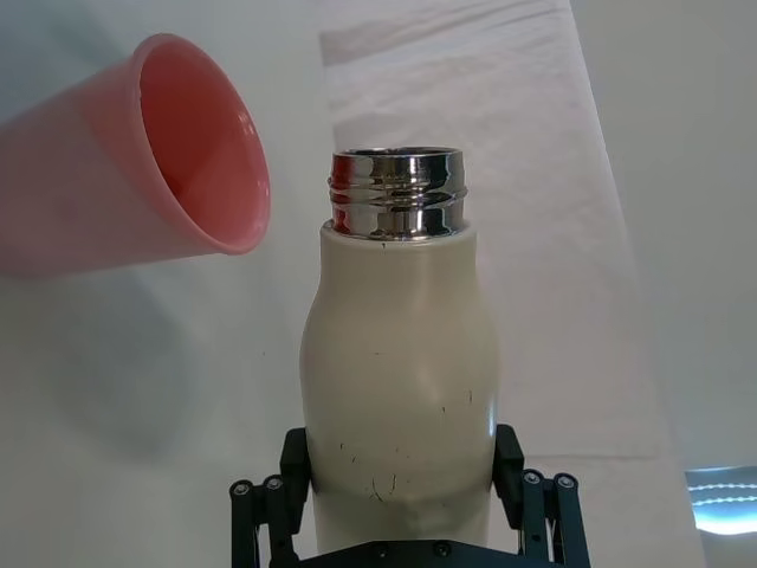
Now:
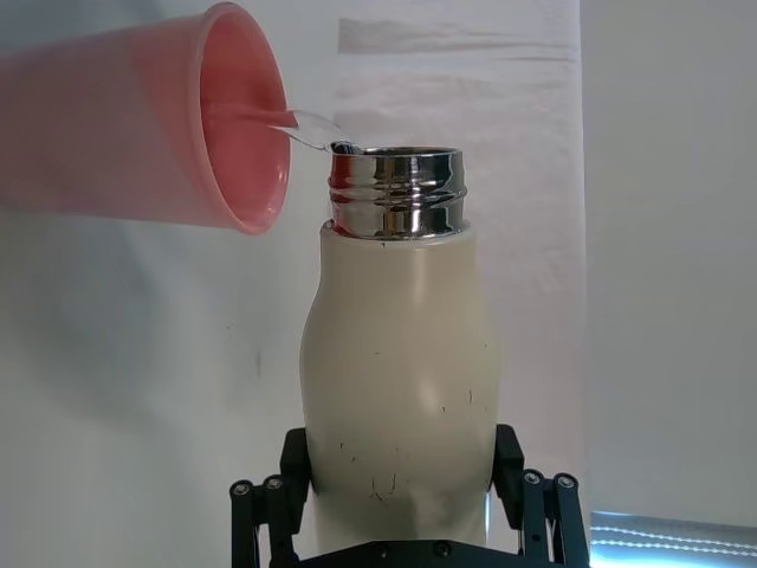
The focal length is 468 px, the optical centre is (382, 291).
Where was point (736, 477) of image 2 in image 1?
out of view
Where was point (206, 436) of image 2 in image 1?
[263, 462]
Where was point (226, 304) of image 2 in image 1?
[257, 331]
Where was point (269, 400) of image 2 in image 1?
hidden
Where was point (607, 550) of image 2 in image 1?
[715, 510]
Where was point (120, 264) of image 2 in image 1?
[139, 311]
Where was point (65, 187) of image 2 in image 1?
[56, 246]
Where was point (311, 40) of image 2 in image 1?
[293, 59]
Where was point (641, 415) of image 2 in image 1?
[721, 360]
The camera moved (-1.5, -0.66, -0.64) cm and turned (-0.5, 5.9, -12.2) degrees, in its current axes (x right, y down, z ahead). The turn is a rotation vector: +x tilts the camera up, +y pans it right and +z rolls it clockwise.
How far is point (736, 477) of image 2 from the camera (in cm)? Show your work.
Match in image 1: out of view, so can't triangulate
Depth ~ 69.5 cm
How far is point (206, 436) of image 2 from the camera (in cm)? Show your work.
Match in image 1: (263, 462)
Lens distortion: small
Without the rotation = (263, 462) rotated by (0.5, -5.9, 12.2) degrees = (176, 428)
Parallax in x = 176 - 206 = -30 px
Pixels from centre = 176 - 382 = -206 px
Depth = (focal length * move right - pixels from centre * move ahead) / parallax = (468 * (-1.5) - (-206) * (-0.64)) / (-30) = (-702 - 131.84) / (-30) = -833.84 / (-30) = 27.8 cm
